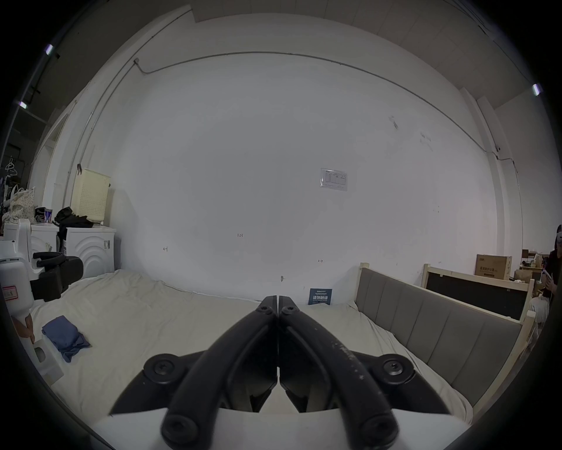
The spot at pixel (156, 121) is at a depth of 4 ft.
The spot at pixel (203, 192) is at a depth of 4 ft.
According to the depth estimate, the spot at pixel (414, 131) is 4 ft from the camera.
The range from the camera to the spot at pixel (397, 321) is 2 ft.
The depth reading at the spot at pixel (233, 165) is 4 ft.
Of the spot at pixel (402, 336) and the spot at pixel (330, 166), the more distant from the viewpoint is the spot at pixel (330, 166).
